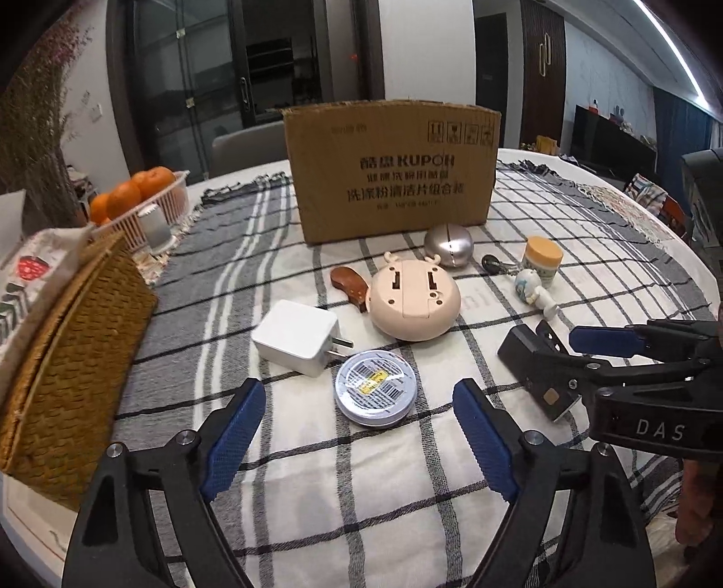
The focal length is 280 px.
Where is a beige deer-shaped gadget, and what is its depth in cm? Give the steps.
Location: (414, 299)
Endpoints: (362, 294), (461, 301)
Size in the image = sqrt((461 - 362)^2 + (301 - 294)^2) = 99 px
True size ≈ 7.3 cm
Distance from the camera = focal length * true size / size in the image = 280 * 7.3 / 99 = 20.6 cm
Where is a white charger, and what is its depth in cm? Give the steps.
Location: (296, 337)
Endpoints: (290, 369), (315, 307)
Size in the image = sqrt((315 - 290)^2 + (369 - 307)^2) = 67 px
True size ≈ 4.8 cm
Distance from the camera = focal length * true size / size in the image = 280 * 4.8 / 67 = 20.1 cm
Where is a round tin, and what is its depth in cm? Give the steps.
Location: (374, 395)
Endpoints: (334, 389), (416, 389)
Size in the image = 416 - 334 = 82 px
True size ≈ 4.8 cm
Distance from the camera = focal length * true size / size in the image = 280 * 4.8 / 82 = 16.4 cm
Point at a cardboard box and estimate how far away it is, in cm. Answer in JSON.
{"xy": [391, 170], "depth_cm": 25.3}
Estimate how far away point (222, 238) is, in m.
0.346
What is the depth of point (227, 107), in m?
1.135
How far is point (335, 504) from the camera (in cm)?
12.3
